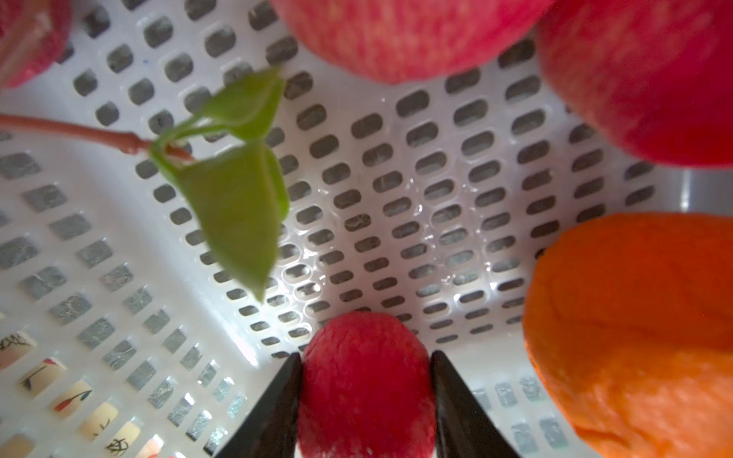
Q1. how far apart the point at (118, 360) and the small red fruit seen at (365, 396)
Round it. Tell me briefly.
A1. Estimated: 9 centimetres.

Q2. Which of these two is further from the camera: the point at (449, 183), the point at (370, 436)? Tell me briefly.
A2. The point at (449, 183), by depth.

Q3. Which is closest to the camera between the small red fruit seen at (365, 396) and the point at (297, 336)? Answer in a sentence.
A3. The small red fruit seen at (365, 396) is nearer.

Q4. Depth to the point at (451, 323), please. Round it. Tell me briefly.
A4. 12 centimetres.

